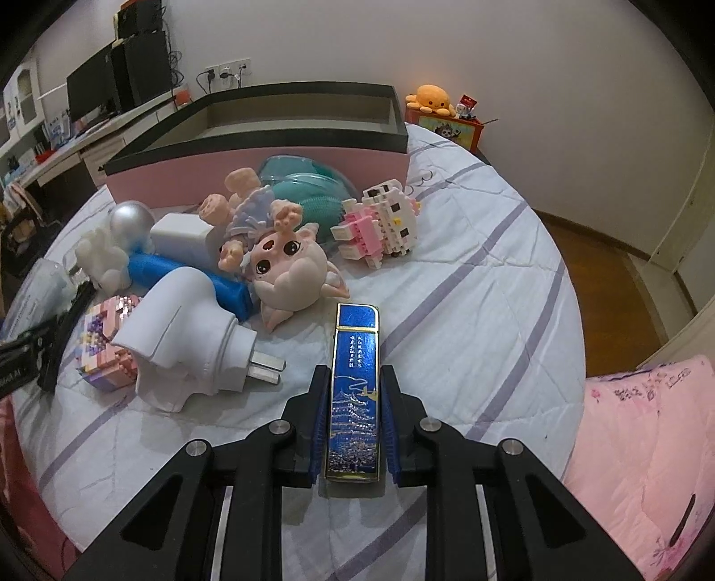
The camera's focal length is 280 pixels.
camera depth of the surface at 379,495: 0.089 m
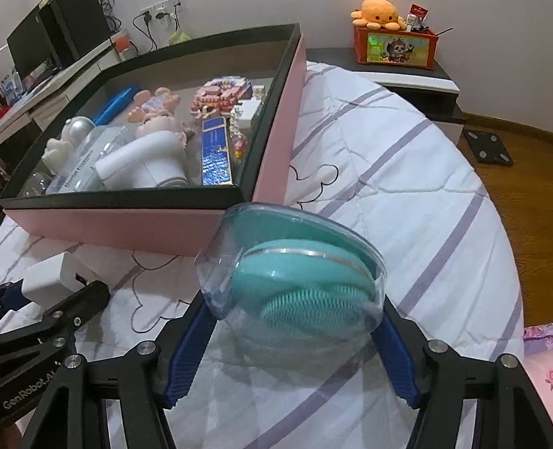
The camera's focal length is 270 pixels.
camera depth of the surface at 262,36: 0.236 m
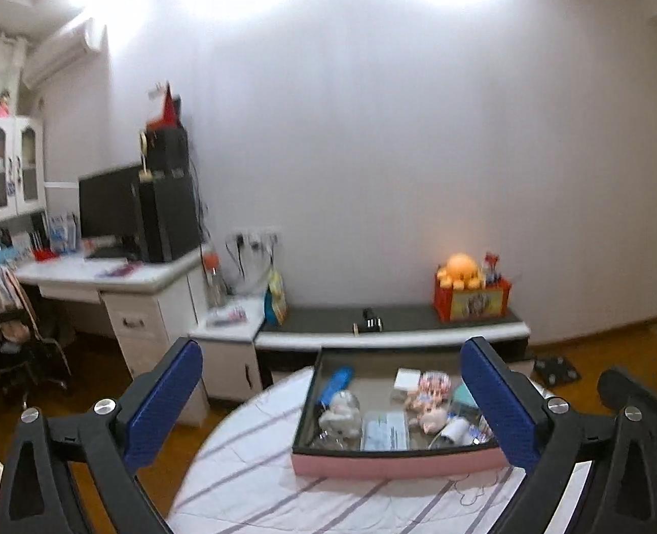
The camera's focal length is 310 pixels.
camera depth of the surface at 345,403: 0.396 m
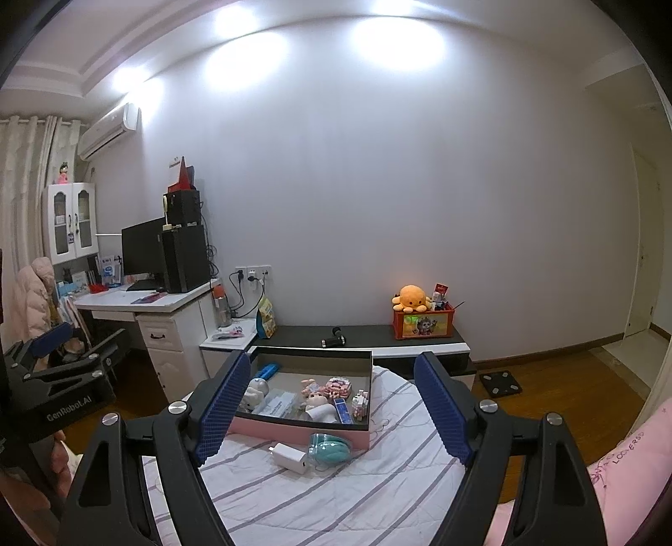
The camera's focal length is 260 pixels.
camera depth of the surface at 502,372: 1.470 m
